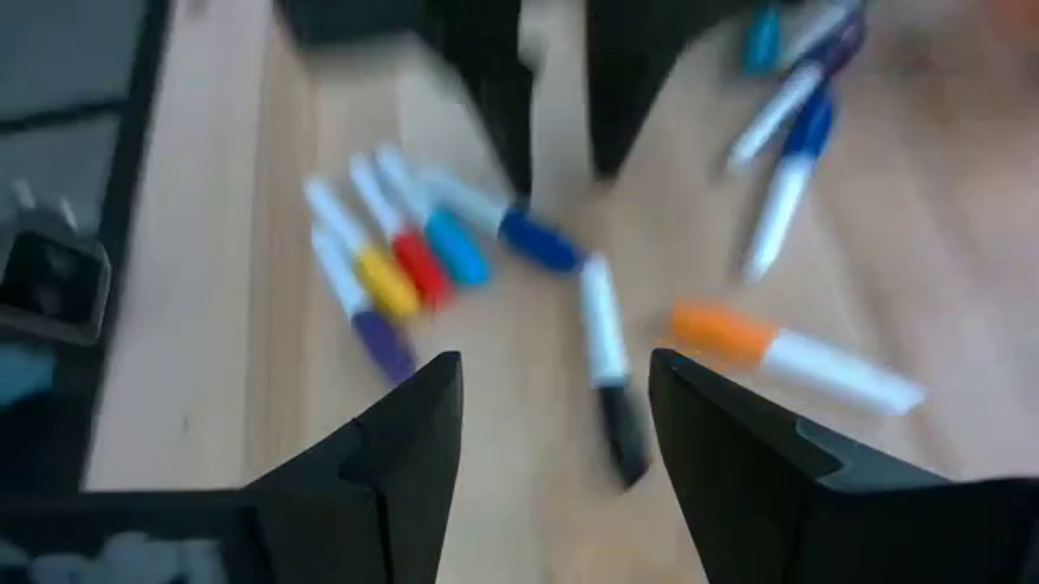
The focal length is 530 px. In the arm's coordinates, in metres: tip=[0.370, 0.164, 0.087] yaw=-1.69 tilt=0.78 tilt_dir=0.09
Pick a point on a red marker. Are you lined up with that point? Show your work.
Red marker: at (413, 253)
Going straight down, the gripper lands at: (594, 438)
Gap right in the image ≈ -0.071 m
Gap up in the image ≈ 0.075 m
Image right, in the arm's axes = (cos(yaw), sin(yaw)) = (cos(-1.69), sin(-1.69)) = (-0.119, -0.993)
Image up, in the arm's axes = (-sin(yaw), cos(yaw)) = (0.993, -0.119)
Move = gap right × image right + gap up × image up = -0.071 × (-0.119, -0.993) + 0.075 × (0.993, -0.119) = (0.083, 0.062) m
Goal = tip + move = (0.370, 0.164) + (0.083, 0.062) = (0.453, 0.226) m
Distance to move = √(0.083² + 0.062²) = 0.104 m
Lined up (within 0.02 m)? 0.104 ≥ 0.02, so no
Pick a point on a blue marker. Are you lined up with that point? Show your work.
Blue marker: at (809, 132)
Going straight down, the gripper lands at: (594, 438)
Gap right in the image ≈ 0.096 m
Gap up in the image ≈ 0.121 m
Image right, in the arm's axes = (cos(yaw), sin(yaw)) = (cos(-1.69), sin(-1.69)) = (-0.119, -0.993)
Image up, in the arm's axes = (-sin(yaw), cos(yaw)) = (0.993, -0.119)
Move = gap right × image right + gap up × image up = 0.096 × (-0.119, -0.993) + 0.121 × (0.993, -0.119) = (0.109, -0.110) m
Goal = tip + move = (0.370, 0.164) + (0.109, -0.110) = (0.479, 0.054) m
Distance to move = √(0.109² + (-0.110)²) = 0.155 m
Lined up (within 0.02 m)? 0.155 ≥ 0.02, so no
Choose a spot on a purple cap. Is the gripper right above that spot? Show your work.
Purple cap: at (383, 339)
Going straight down, the gripper lands at: (594, 438)
Gap right in the image ≈ -0.080 m
Gap up in the image ≈ 0.038 m
Image right, in the arm's axes = (cos(yaw), sin(yaw)) = (cos(-1.69), sin(-1.69)) = (-0.119, -0.993)
Image up, in the arm's axes = (-sin(yaw), cos(yaw)) = (0.993, -0.119)
Move = gap right × image right + gap up × image up = -0.080 × (-0.119, -0.993) + 0.038 × (0.993, -0.119) = (0.047, 0.075) m
Goal = tip + move = (0.370, 0.164) + (0.047, 0.075) = (0.417, 0.239) m
Distance to move = √(0.047² + 0.075²) = 0.089 m
Lined up (within 0.02 m)? 0.089 ≥ 0.02, so no
